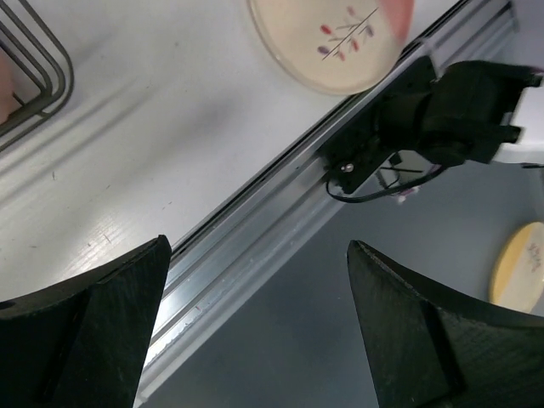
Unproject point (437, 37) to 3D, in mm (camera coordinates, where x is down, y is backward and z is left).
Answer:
(-217, -424, -215)

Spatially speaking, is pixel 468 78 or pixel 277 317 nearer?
pixel 468 78

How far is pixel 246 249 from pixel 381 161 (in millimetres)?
197

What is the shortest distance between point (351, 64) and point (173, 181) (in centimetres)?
23.2

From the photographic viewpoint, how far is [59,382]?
0.07 m

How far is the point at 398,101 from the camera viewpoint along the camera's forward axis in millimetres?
366

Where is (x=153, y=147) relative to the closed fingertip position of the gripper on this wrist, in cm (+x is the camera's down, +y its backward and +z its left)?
(-6.9, -13.9, 9.6)

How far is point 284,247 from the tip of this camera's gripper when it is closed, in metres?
0.23

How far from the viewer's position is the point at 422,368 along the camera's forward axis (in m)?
0.08

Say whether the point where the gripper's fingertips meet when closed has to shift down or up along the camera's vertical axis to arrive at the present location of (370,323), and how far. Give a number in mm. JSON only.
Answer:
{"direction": "down", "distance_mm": 23}

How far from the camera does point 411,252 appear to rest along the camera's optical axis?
480 millimetres

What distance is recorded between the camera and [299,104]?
0.35 m

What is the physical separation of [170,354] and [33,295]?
27.7 cm

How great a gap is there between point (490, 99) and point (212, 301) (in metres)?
0.31

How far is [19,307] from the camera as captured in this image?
2.93 inches

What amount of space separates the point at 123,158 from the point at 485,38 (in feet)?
1.68

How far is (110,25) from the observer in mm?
256

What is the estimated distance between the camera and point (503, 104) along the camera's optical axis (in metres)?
0.27

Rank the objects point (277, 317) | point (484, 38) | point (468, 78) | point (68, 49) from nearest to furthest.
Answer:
point (68, 49) < point (468, 78) < point (277, 317) < point (484, 38)

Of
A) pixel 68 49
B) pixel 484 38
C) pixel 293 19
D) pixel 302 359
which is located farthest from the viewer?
pixel 484 38

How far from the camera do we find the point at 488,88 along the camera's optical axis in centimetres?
27.5

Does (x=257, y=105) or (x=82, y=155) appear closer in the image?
(x=82, y=155)

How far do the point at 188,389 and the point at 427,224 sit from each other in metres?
0.38

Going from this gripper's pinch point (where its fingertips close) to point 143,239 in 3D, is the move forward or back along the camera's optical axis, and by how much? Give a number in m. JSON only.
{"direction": "forward", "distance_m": 0.149}

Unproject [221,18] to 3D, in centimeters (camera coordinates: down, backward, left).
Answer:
(-16.7, -29.4, 4.4)

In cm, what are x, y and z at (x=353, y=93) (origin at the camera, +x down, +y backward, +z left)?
(-12.5, -36.7, -9.1)

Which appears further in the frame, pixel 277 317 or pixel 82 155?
pixel 277 317
